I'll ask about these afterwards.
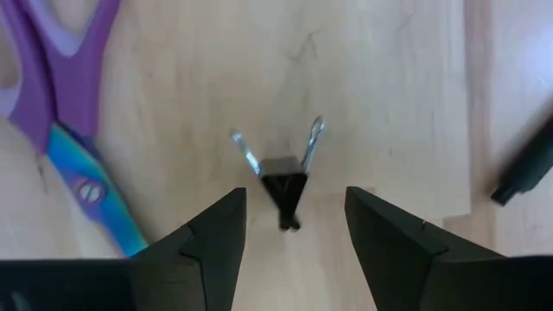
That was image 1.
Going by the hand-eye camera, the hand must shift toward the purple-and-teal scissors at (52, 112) up.
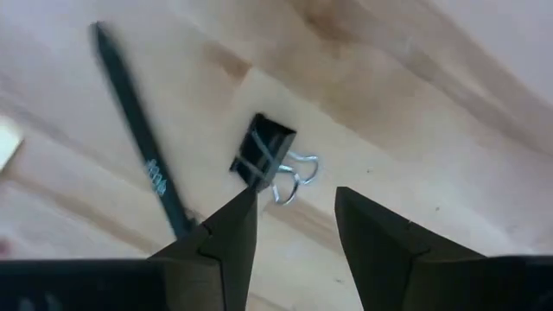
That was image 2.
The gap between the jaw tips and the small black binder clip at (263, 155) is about 3.0 centimeters.
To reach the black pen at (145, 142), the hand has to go left.
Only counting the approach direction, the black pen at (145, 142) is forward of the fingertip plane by 3.2 centimeters.
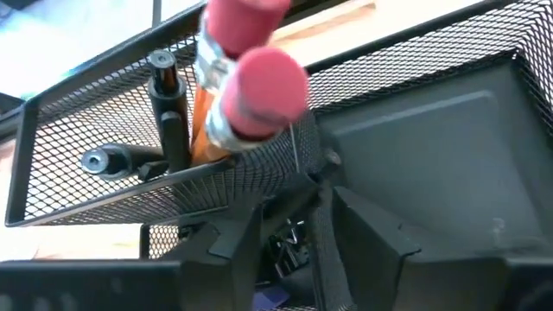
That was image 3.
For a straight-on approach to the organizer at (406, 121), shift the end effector 5.8 centimeters to the right and 2.0 centimeters up.
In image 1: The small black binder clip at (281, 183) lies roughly 1.1 centimeters from the fingertips.
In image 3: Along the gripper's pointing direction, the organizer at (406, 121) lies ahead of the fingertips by 4.8 centimeters.
